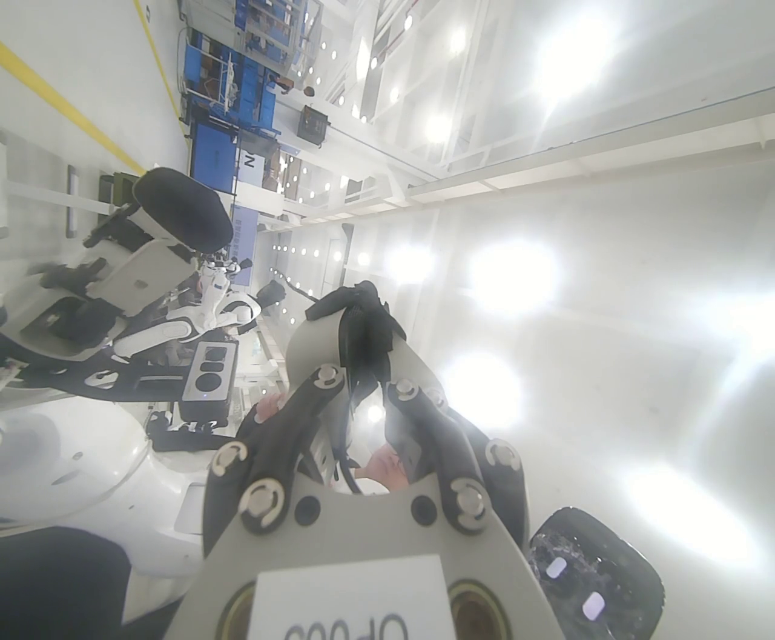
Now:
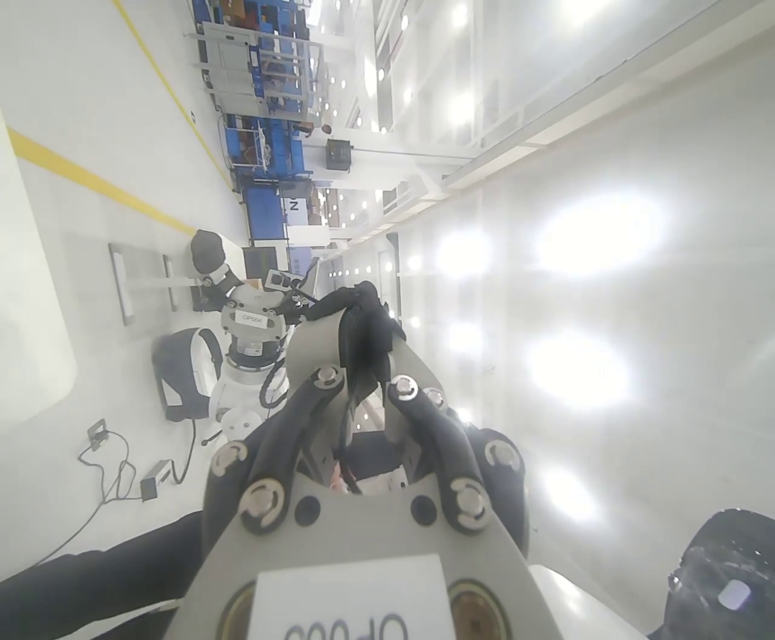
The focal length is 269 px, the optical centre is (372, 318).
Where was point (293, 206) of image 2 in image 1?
[248, 161]
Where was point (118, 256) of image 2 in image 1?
[1, 148]
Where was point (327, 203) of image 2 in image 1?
[287, 172]
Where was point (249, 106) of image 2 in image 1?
[223, 32]
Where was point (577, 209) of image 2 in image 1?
[509, 252]
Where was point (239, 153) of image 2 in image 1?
[198, 80]
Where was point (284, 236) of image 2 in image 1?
[232, 191]
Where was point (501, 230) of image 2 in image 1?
[447, 251]
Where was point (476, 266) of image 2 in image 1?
[419, 278]
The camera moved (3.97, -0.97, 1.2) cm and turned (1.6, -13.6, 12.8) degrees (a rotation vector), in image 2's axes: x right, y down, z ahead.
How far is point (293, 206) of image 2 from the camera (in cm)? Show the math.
In image 1: (248, 161)
Lens distortion: small
With the camera's turn undone = (248, 161) rotated by (-1.6, 13.6, -12.8) degrees = (293, 205)
Shift in y = 205 - 206 = -1 px, too small to triangulate
Estimated depth: about 653.1 cm
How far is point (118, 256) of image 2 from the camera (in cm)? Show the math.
In image 1: (1, 148)
Lens distortion: small
With the camera's turn undone = (1, 148) rotated by (-1.6, 13.6, -12.8) degrees = (127, 255)
Shift in x = 127 - 118 = 9 px, too small to triangulate
Estimated depth: about 175.9 cm
